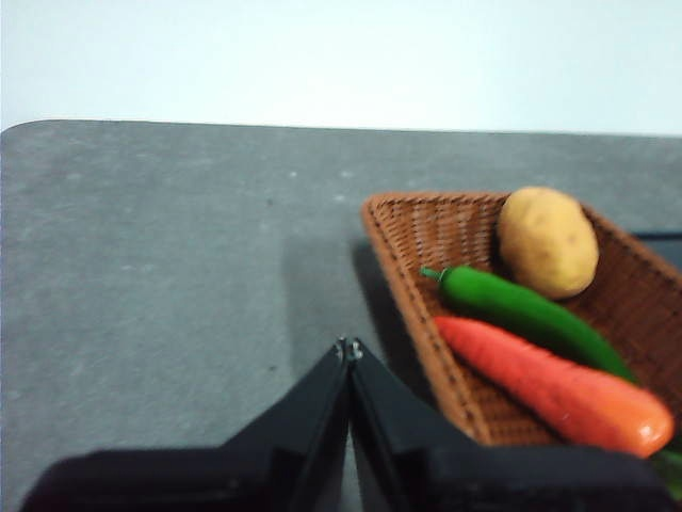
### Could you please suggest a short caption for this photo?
Gripper beside a basket of vegetables

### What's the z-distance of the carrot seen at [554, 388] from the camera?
Around 9.8 inches

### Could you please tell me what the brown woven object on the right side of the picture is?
It is a wicker basket.

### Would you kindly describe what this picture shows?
A dark gripper points toward a grey surface, where a brown woven basket on the right holds several vegetables, in front of a pale background.

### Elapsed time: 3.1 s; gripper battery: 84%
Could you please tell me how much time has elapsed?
3.1 s

